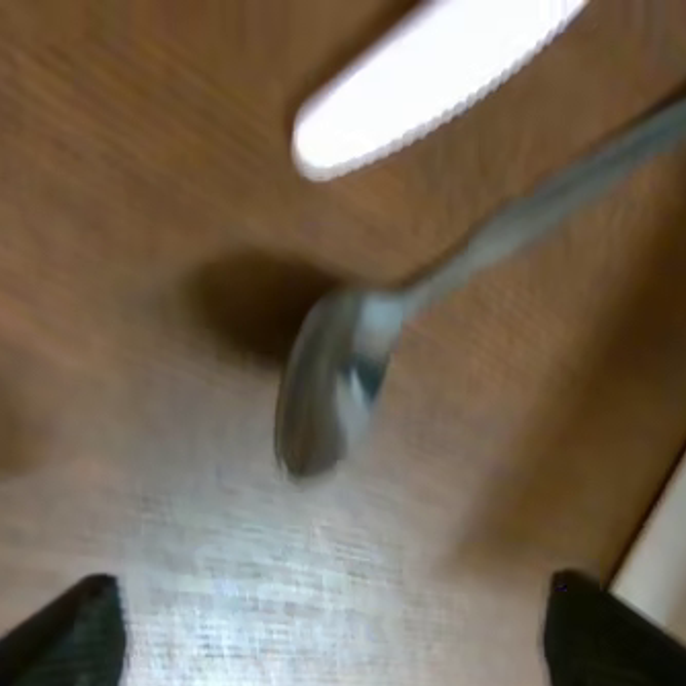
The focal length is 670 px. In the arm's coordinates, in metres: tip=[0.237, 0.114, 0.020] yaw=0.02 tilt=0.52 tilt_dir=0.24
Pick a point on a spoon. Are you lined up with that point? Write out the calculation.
Spoon: pixel (333, 391)
Spot straight below the gripper: (238, 491)
Gap right in the picture ~ 0.011 m
Gap up in the picture ~ 0.024 m
Picture right, in the arm's axes = (cos(yaw), sin(yaw)) = (cos(0.02), sin(0.02)) = (1.000, 0.020)
Picture up, in the arm's axes = (-sin(yaw), cos(yaw)) = (-0.020, 1.000)
Move = gap right * picture right + gap up * picture up = 0.011 * (1.000, 0.020) + 0.024 * (-0.020, 1.000) = (0.011, 0.024) m
Target = tip + move = (0.237, 0.114) + (0.011, 0.024) = (0.248, 0.138) m
Distance to move = sqrt(0.011**2 + 0.024**2) = 0.026 m
Lined up (within 0.02 m)? 0.026 >= 0.02, so no
